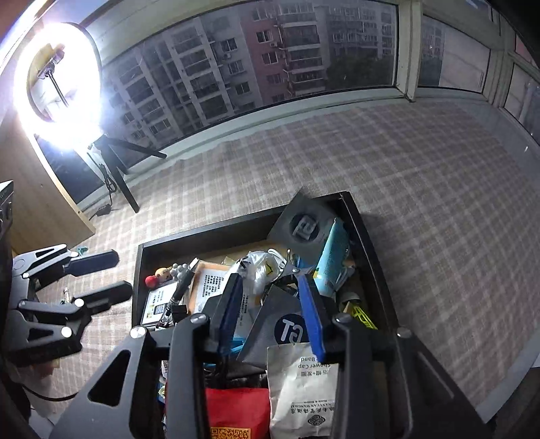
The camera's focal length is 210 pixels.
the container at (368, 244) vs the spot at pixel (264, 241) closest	The container at (368, 244)
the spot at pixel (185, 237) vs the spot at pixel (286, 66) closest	The spot at pixel (185, 237)
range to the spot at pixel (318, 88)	0.493 metres
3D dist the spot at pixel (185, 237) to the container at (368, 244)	0.239 metres
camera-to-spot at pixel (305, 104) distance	0.481 metres
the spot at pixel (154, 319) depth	0.215 metres
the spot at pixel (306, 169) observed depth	0.356 metres
